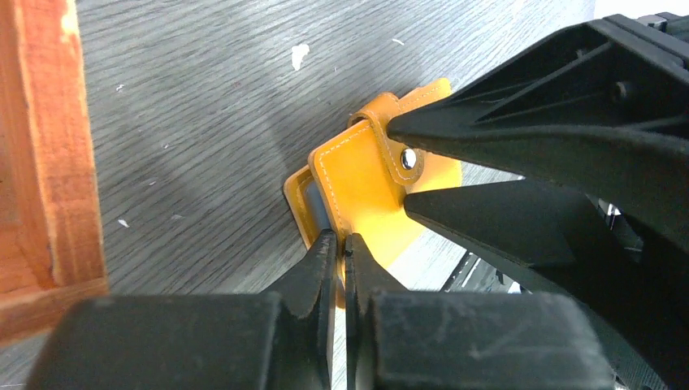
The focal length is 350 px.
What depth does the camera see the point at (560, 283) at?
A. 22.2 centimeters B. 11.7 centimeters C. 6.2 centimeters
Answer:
B
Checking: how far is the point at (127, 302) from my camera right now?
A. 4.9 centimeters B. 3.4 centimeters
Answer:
B
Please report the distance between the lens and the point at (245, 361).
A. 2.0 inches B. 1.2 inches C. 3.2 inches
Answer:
B
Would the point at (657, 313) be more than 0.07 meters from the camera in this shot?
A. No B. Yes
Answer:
B
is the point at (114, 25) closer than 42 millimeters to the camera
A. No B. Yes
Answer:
A
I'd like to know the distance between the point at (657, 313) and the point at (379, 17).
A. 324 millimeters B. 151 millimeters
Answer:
B
